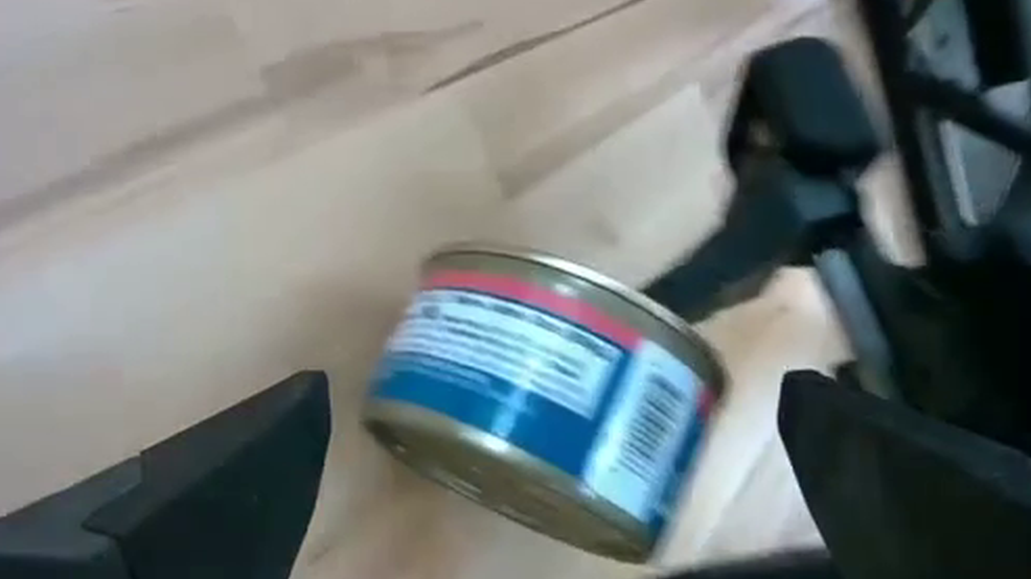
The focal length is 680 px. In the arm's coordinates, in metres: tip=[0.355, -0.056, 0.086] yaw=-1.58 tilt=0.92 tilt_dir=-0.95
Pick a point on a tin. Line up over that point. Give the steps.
Tin: pixel (542, 400)
Spot straight below the gripper: (391, 394)
Offset right in the image ≈ 0.018 m
Offset up in the image ≈ -0.001 m
Image right, in the arm's axes = (cos(yaw), sin(yaw)) = (cos(-1.58), sin(-1.58)) = (-0.009, -1.000)
Image up, in the arm's axes = (-sin(yaw), cos(yaw)) = (1.000, -0.009)
Move = offset right * image right + offset up * image up = 0.018 * (-0.009, -1.000) + (-0.001) * (1.000, -0.009) = (-0.001, -0.018) m
Goal = tip + move = (0.355, -0.056) + (-0.001, -0.018) = (0.354, -0.074) m
Length of the move = sqrt((-0.001)^2 + (-0.018)^2) = 0.018 m
Lined up before moving (within 0.02 m)? 0.018 < 0.02, so yes
